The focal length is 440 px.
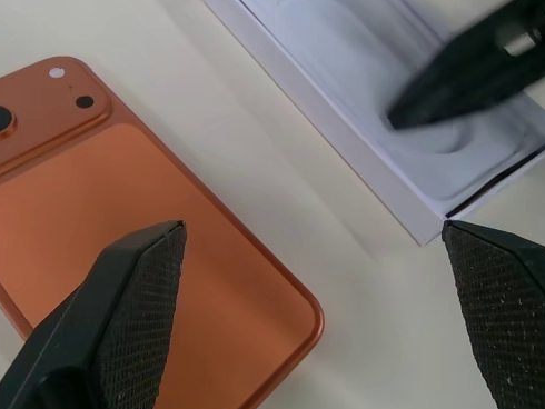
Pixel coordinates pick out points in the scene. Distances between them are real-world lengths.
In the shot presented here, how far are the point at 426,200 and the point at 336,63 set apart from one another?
8.0 cm

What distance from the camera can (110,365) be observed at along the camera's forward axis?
2.41 inches

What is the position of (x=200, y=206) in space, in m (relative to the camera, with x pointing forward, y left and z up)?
(0.161, 0.026, -0.001)

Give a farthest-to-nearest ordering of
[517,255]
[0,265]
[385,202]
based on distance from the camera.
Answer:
[385,202]
[0,265]
[517,255]

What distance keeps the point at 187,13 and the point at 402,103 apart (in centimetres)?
12.6

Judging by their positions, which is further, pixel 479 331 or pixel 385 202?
pixel 385 202

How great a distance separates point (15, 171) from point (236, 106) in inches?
3.89

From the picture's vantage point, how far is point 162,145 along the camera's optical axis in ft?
0.568

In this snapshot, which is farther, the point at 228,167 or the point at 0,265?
the point at 228,167

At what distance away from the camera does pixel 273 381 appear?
0.133 meters

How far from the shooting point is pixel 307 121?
21.1 cm

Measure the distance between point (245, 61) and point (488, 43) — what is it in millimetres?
113

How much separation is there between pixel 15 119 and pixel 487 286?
0.543 ft

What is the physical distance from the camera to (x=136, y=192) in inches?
6.33

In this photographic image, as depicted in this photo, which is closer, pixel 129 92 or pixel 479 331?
pixel 479 331

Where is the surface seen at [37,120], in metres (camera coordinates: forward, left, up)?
(0.166, 0.090, 0.032)

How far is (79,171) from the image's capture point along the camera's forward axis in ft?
0.529

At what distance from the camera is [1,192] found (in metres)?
0.151

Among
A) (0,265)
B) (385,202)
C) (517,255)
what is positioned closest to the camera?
(517,255)

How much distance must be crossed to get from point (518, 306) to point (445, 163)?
0.123 meters

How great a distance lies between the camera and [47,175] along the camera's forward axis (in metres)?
0.158

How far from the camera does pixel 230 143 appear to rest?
0.652 ft

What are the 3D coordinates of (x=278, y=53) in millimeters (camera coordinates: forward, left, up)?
(205, -3, 71)
